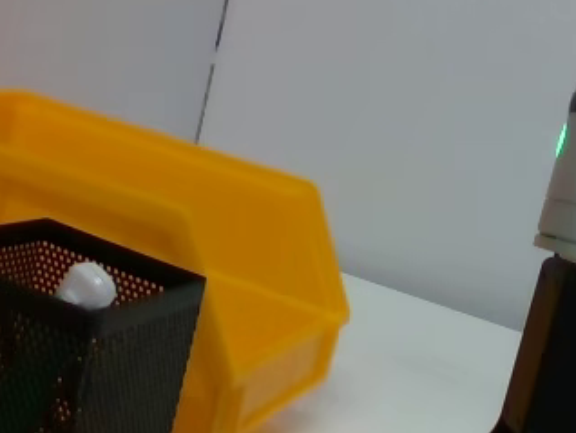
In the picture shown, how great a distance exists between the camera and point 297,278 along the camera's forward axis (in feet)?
1.83

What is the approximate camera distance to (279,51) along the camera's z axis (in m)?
0.91

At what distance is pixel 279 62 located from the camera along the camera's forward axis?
907 millimetres

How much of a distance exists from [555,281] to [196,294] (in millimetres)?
138

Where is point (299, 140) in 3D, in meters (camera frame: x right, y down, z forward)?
(0.010, -0.063, 0.910)

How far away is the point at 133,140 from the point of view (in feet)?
1.93

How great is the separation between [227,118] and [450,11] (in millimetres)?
203

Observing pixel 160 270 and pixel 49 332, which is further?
pixel 160 270

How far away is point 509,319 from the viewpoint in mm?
874

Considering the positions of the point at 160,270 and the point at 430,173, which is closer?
the point at 160,270

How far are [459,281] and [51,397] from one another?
0.59m

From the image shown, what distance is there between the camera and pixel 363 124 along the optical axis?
0.89m

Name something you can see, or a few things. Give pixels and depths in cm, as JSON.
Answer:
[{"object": "yellow trash can", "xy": [124, 220], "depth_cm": 44.5}, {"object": "pen holder", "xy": [40, 412], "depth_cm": 33.8}]

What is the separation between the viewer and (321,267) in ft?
1.82

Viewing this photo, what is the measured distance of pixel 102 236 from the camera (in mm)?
453

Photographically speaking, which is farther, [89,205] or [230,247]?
[230,247]

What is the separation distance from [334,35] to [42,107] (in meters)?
0.34

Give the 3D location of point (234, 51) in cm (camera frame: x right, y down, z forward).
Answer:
(-4.4, -13.5, 91.8)
